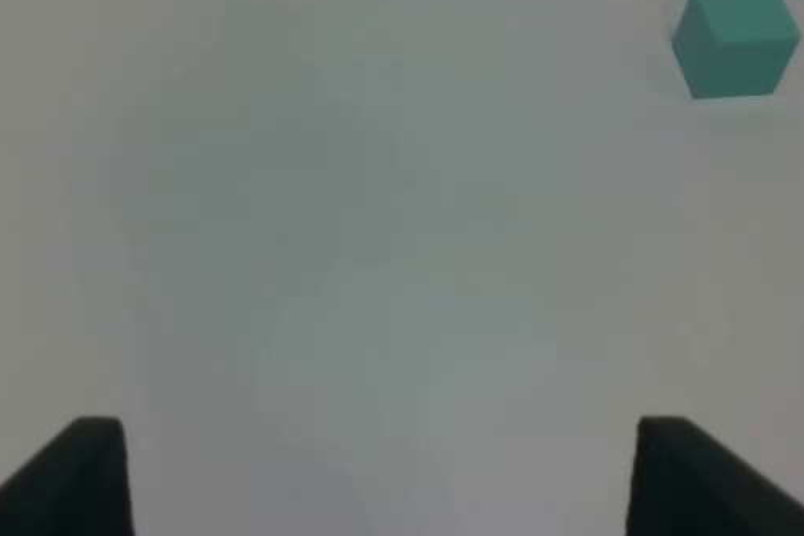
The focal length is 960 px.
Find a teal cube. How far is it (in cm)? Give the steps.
Position in the image: (737, 35)
Opposite edges: (673, 43), (799, 35)
Span in pixels = √((799 - 673)² + (43 - 35)²) = 126 px
Actual span ≈ 6.2 cm
Distance = focal length · actual span / span in pixels = 960 · 6.2 / 126 = 47.2 cm
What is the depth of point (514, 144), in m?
0.460
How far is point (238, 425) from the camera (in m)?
0.368
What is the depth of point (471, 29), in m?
0.509
